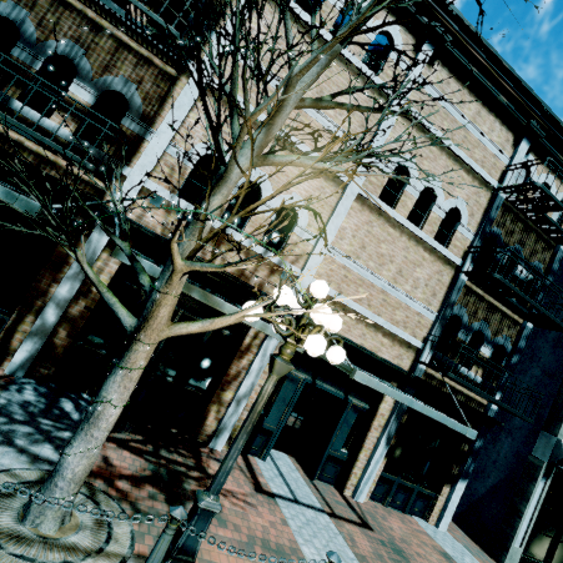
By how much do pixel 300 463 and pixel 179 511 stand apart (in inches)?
273

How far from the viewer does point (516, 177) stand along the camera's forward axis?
36.7ft

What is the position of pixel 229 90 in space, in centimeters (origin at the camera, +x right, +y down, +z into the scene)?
(-59, -224, 470)

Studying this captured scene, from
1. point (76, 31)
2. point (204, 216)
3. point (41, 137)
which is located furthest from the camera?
point (76, 31)

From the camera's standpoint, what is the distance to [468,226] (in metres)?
10.6

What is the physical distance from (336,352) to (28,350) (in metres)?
5.80

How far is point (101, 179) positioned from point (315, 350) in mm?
5047

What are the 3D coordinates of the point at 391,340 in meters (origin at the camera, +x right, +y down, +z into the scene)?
(2.85, 1.50, 10.06)

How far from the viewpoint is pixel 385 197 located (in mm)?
9917

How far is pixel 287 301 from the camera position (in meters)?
4.77

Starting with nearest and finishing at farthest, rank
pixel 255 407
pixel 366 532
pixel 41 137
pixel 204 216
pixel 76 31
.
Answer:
1. pixel 204 216
2. pixel 255 407
3. pixel 41 137
4. pixel 76 31
5. pixel 366 532

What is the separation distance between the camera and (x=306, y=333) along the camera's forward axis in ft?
15.4

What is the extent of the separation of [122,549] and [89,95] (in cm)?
732

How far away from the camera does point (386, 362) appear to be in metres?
9.86

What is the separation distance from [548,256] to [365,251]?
645 centimetres

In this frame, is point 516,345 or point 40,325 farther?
point 516,345

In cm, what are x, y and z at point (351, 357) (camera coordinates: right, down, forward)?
(177, 188, 982)

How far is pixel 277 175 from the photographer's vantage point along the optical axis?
888cm

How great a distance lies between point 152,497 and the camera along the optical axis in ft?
19.5

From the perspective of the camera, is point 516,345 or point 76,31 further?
point 516,345

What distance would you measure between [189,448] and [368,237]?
6.09 meters

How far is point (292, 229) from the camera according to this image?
9160mm

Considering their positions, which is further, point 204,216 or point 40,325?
point 40,325
